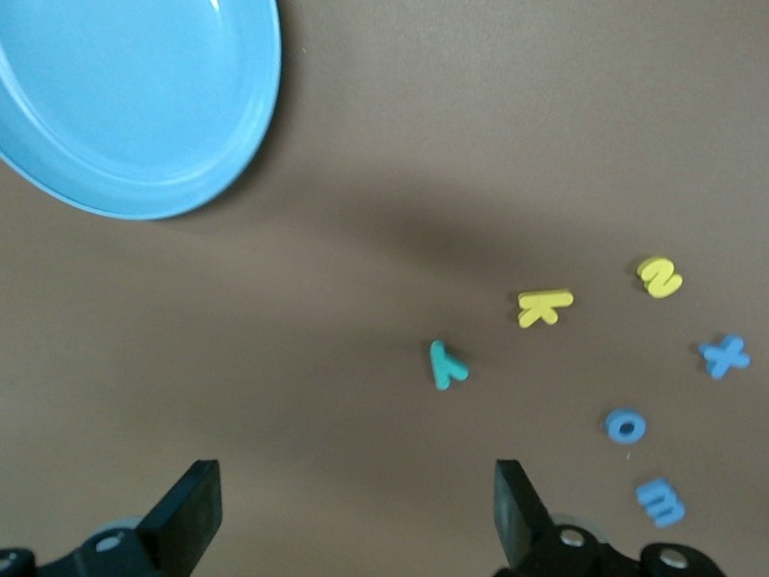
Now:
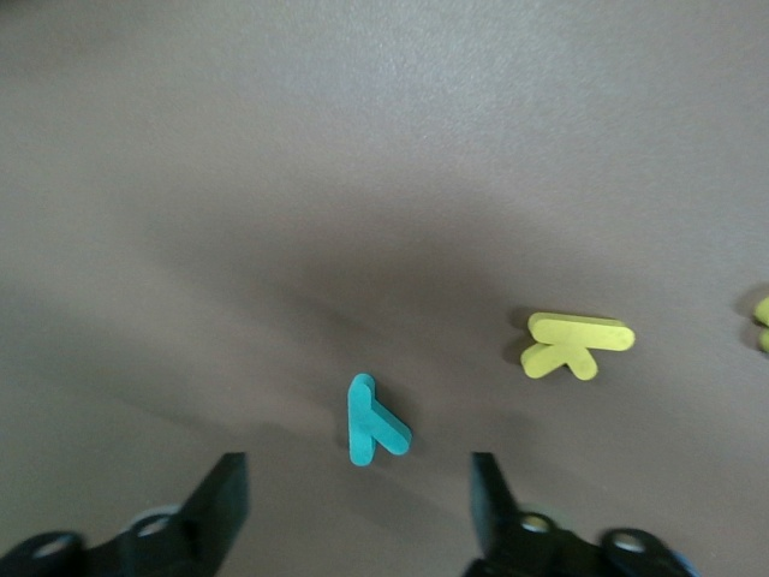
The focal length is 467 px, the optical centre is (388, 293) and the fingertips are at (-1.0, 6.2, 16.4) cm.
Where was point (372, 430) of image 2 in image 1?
[446, 369]
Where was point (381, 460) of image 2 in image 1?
[454, 385]
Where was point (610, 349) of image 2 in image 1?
[562, 305]
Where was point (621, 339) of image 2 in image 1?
[566, 299]
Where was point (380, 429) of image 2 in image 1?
[450, 368]
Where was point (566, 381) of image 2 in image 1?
[542, 326]
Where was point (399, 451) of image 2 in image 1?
[463, 378]
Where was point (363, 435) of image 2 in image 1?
[442, 372]
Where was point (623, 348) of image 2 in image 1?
[568, 304]
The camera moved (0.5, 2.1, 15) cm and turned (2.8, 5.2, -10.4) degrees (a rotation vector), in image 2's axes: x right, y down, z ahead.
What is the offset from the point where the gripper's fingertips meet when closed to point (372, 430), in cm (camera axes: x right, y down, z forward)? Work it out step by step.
Match in image 1: (446, 369)
Lens distortion: small
With the camera's turn undone = (446, 369) rotated by (-2.8, -5.2, 10.4) degrees = (387, 397)
Disparity in y = 397 − 430 = -33 px
Pixels from centre = 397 − 293 = 104 px
Depth = (focal length × move down − pixels from centre × move ahead) ÷ disparity = (467 × 2.1 − 104 × 15) ÷ (-33) = (980.7 − 1560) ÷ (-33) = -579.3 ÷ (-33) = 17.6 cm
Right of the camera = (x − centre x) × depth ÷ focal length = (372 − 388) × 17.6 ÷ 467 = -0.6 cm
Down from the camera = (y − centre y) × depth ÷ focal length = (430 − 293) × 17.6 ÷ 467 = 5.2 cm
From the fingertips = (right, down, depth) − fingertips = (-0.6, 5.2, 17.6) − (-1.0, 6.2, 16.4) = (0.4, -1.0, 1.2) cm
If I closed now, would that point be between the fingertips? maybe
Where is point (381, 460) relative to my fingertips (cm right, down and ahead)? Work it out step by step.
Match in image 1: (454, 385)
Lens distortion: small
With the camera's turn undone = (454, 385) rotated by (-2.8, -5.2, 10.4) degrees = (392, 415)
Disparity in y = 415 − 460 = -45 px
Pixels from centre = 415 − 293 = 122 px
Depth = (focal length × move down − pixels from centre × move ahead) ÷ disparity = (467 × 2.1 − 122 × 15) ÷ (-45) = (980.7 − 1830) ÷ (-45) = -849.3 ÷ (-45) = 18.9 cm
Right of the camera = (x − centre x) × depth ÷ focal length = (381 − 388) × 18.9 ÷ 467 = -0.3 cm
Down from the camera = (y − centre y) × depth ÷ focal length = (460 − 293) × 18.9 ÷ 467 = 6.8 cm
From the fingertips = (right, down, depth) − fingertips = (-0.3, 6.8, 18.9) − (-1.0, 6.2, 16.4) = (0.7, 0.6, 2.5) cm
If I closed now, would that point be between the fingertips? no
